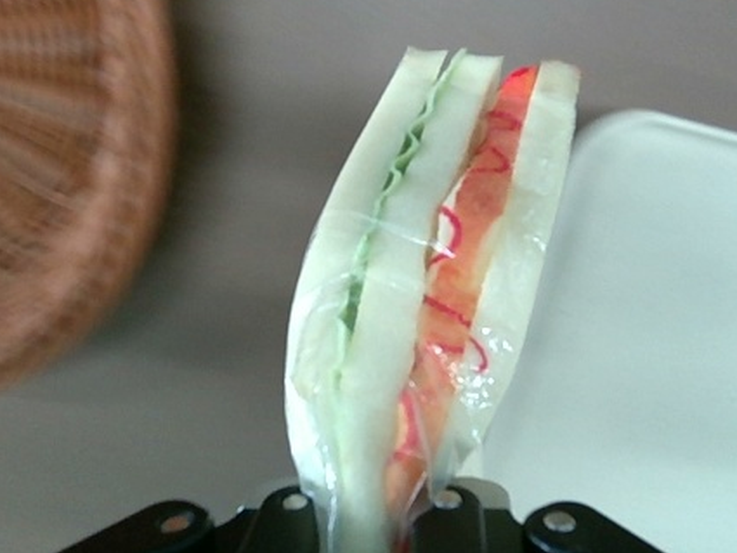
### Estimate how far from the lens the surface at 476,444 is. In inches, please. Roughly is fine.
Close to 5 in.

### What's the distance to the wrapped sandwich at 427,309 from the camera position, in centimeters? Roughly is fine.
The wrapped sandwich at 427,309 sits about 14 cm away.

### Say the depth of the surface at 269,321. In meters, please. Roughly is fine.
The camera is 0.32 m from the surface at 269,321.

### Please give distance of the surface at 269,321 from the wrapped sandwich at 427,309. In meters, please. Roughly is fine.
Roughly 0.20 m in a straight line.

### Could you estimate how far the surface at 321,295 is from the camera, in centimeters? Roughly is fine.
Estimated at 14 cm.

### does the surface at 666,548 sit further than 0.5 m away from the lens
Nope.

